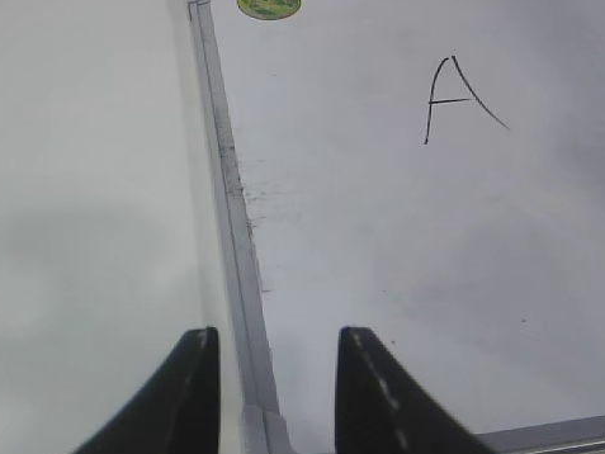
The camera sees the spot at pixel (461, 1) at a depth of 54 cm.
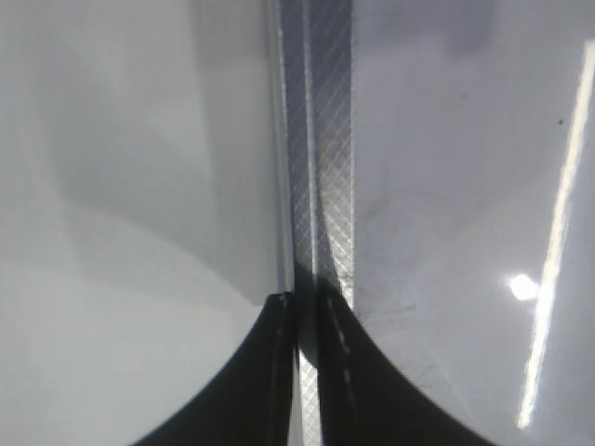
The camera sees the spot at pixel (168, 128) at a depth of 11 cm.
